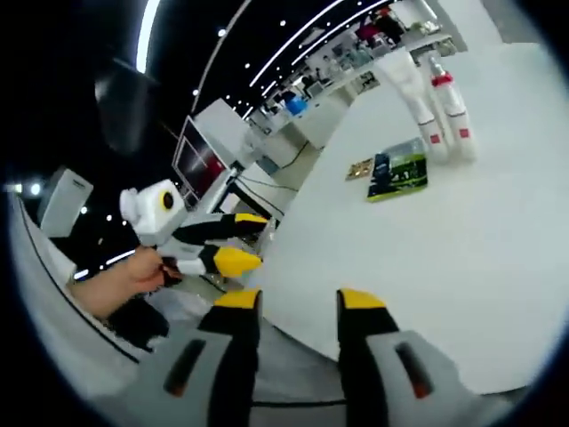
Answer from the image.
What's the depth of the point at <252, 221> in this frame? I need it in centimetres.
About 23.7 cm.
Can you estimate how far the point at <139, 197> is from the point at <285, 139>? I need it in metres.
approx 4.018 m
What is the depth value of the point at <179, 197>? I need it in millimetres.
Depth: 213 mm.
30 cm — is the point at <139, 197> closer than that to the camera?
Yes.
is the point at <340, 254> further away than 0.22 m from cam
Yes.
